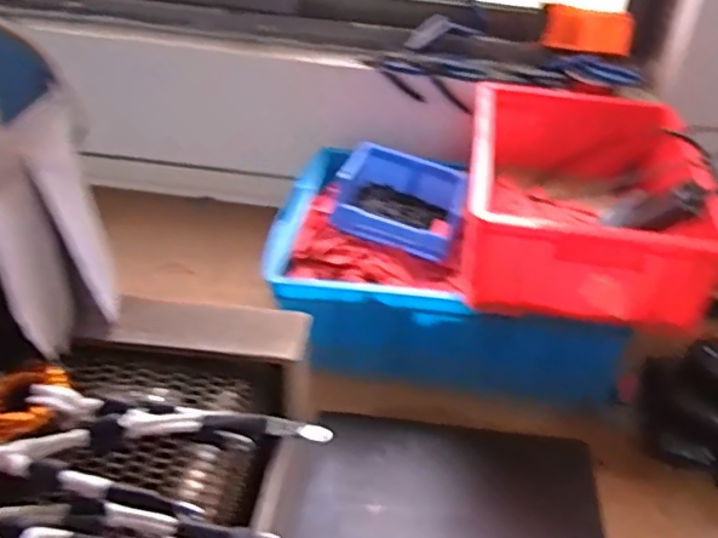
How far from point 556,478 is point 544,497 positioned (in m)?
0.031

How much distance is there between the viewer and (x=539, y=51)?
1.079 meters

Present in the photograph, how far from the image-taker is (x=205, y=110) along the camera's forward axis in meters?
1.545

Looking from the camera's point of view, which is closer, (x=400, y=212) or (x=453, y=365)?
(x=453, y=365)

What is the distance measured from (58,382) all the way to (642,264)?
0.592 m

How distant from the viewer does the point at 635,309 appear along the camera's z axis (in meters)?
0.782

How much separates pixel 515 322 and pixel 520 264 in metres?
0.112

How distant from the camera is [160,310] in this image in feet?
2.336

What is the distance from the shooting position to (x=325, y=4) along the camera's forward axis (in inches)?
45.09

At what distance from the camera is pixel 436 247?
942 mm

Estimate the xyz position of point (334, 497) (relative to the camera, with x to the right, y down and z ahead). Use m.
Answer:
(-0.025, 0.259, 0.789)

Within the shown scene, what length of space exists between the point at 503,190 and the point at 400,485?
458mm

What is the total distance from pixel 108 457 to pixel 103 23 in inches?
33.17

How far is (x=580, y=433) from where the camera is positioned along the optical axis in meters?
0.863

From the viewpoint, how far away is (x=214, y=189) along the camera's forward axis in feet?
4.223

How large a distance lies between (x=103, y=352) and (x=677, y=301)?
618 mm

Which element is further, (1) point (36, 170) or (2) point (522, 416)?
(2) point (522, 416)

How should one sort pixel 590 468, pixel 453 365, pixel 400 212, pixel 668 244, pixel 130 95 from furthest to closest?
pixel 130 95 > pixel 400 212 > pixel 453 365 > pixel 590 468 > pixel 668 244

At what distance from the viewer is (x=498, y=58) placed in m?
1.099

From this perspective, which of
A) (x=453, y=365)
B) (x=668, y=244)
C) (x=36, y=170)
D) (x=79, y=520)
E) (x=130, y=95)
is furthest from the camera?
(x=130, y=95)

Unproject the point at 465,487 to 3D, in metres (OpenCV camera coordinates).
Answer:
(0.130, 0.260, 0.813)

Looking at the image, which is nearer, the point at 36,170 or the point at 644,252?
the point at 36,170

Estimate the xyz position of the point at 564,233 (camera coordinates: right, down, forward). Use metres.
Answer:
(0.229, -0.040, 0.732)
